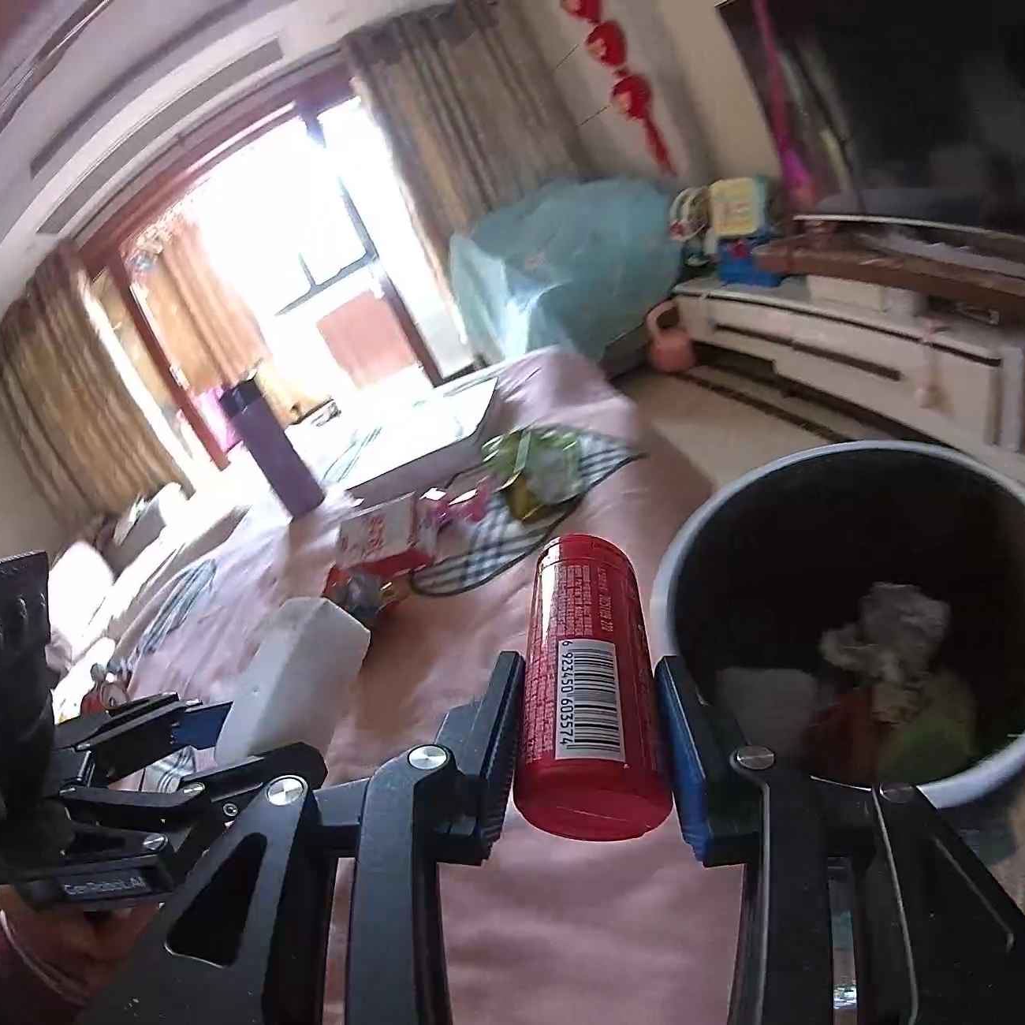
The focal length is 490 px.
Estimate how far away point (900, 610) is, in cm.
24.9
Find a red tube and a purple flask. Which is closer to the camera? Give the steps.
Red tube: at (590, 777), depth: about 8.2 cm
Purple flask: at (292, 482), depth: about 53.9 cm
Comparison: 8.2 < 53.9
Closer: red tube
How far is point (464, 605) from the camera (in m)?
0.304
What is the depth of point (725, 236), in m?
1.248
